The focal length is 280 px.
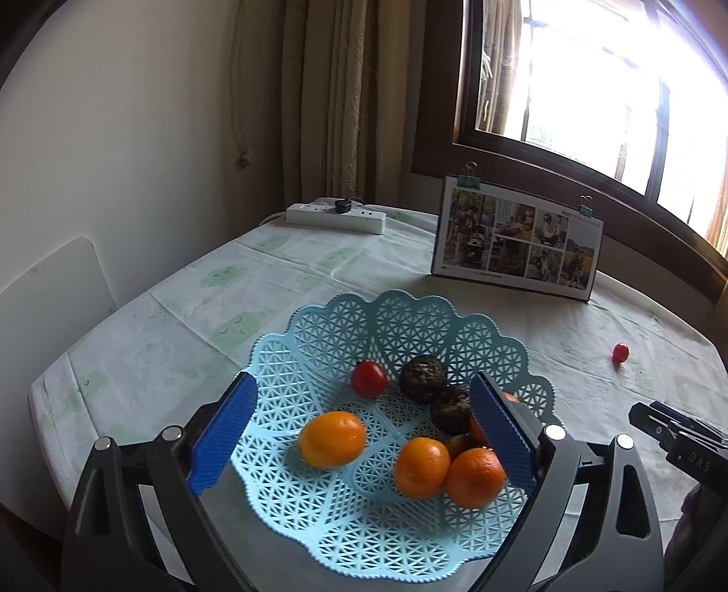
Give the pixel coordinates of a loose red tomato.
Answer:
(620, 352)

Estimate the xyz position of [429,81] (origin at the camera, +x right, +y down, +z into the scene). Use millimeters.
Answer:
(199, -636, 622)

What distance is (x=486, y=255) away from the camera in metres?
0.37

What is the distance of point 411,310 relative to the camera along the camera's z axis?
0.24 metres

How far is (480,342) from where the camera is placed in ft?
0.73

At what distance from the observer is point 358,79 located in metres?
0.56

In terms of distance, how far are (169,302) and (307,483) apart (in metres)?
0.28

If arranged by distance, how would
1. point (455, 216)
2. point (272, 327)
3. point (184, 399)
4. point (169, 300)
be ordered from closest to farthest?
point (184, 399), point (272, 327), point (169, 300), point (455, 216)

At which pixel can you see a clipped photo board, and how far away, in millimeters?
(517,244), 358 millimeters

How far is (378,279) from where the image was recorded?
36.7cm

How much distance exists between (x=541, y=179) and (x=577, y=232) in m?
0.40

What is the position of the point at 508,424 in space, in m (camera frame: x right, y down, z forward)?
(0.047, 0.040, 0.074)

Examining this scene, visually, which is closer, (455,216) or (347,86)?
(455,216)

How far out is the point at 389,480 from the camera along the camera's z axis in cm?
15.8

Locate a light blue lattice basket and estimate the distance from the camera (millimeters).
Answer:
(319,337), 224 millimeters

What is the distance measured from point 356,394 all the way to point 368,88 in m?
0.75

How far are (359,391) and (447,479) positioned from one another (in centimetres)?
9.7

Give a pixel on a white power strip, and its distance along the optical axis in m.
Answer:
(336,217), 0.491 m

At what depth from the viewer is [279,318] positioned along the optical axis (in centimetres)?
28.9

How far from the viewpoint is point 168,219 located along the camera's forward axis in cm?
55.1

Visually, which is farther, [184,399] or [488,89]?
[488,89]
